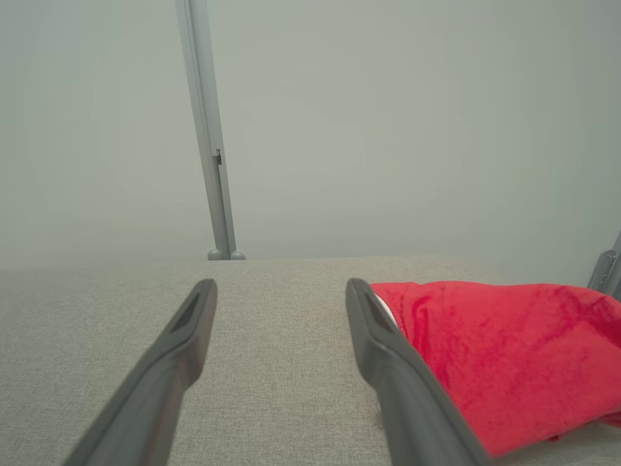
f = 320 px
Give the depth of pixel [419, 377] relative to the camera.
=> 7.1 centimeters.
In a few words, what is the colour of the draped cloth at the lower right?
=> Bright pinkish red
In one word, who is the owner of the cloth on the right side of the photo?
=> Unknown
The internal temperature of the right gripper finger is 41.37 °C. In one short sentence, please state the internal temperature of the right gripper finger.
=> The internal temperature of the right gripper finger is 41.37 °C.
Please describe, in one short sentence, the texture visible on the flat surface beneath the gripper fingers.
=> The surface has a fine, speckled texture resembling woven fabric.
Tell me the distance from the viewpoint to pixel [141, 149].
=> 73.6 centimeters.
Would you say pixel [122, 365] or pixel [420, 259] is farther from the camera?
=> Pixel [420, 259].
